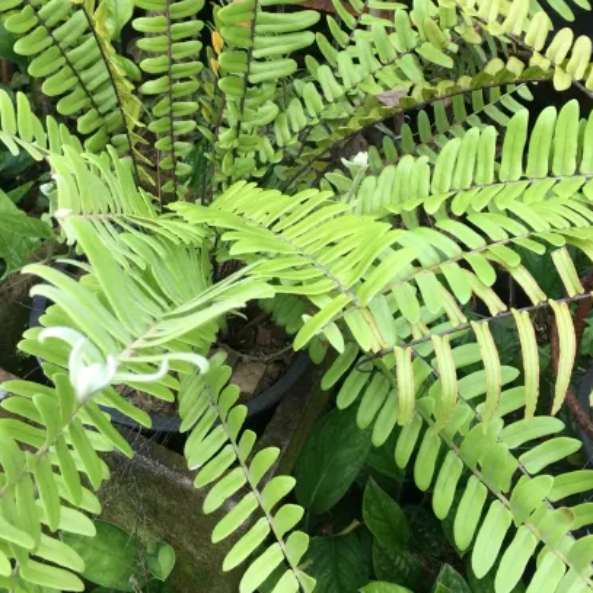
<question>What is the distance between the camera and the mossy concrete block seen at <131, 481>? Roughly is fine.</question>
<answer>88 cm</answer>
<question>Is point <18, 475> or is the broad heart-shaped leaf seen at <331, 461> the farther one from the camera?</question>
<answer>The broad heart-shaped leaf seen at <331, 461></answer>
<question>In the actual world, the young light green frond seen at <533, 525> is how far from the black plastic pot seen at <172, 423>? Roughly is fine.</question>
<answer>30 cm</answer>
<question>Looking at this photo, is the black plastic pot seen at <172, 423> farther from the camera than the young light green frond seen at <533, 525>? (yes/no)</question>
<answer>Yes</answer>
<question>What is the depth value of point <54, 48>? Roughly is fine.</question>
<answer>89 cm</answer>
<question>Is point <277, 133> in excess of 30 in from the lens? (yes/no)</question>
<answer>Yes</answer>
